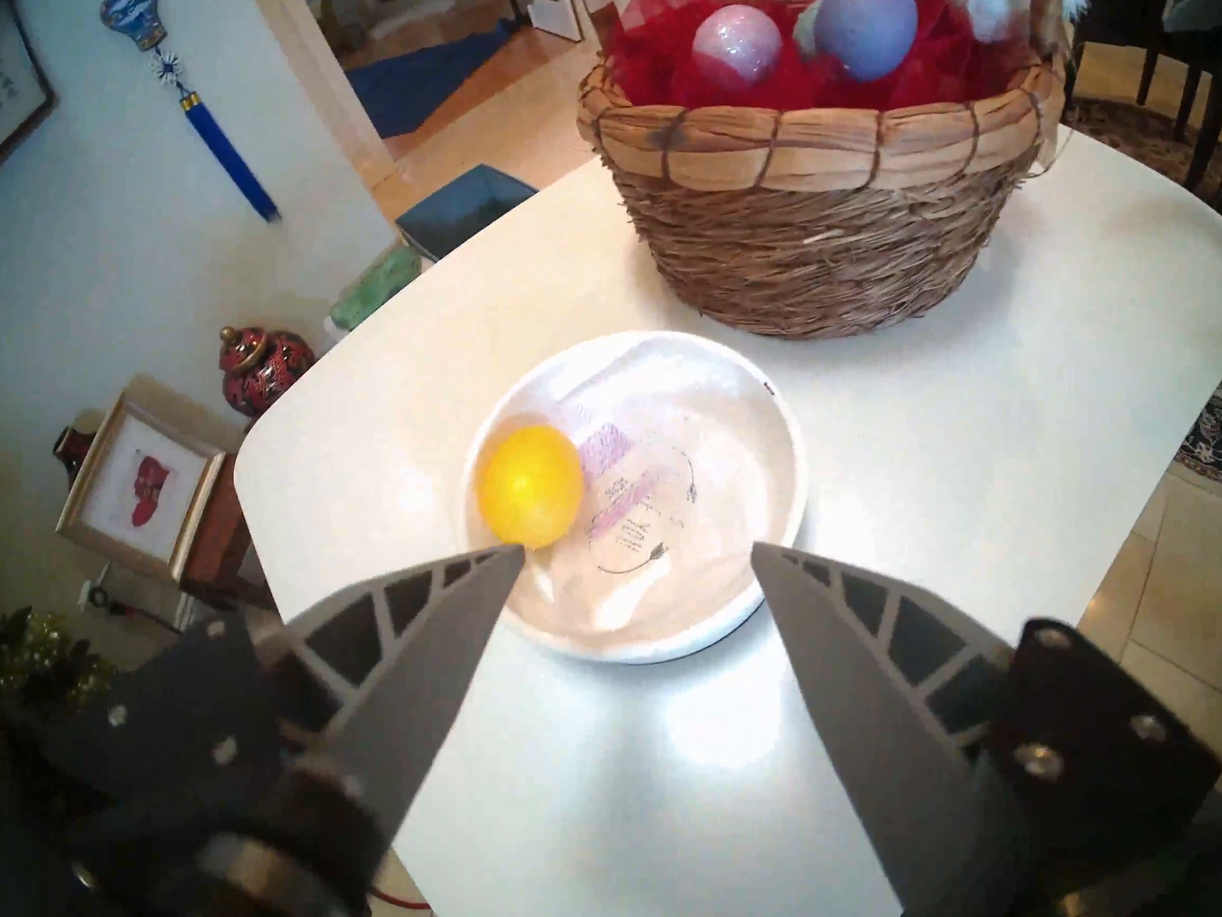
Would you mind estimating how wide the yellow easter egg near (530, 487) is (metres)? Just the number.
0.048
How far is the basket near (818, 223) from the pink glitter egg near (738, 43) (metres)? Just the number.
0.092
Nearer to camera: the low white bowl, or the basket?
basket
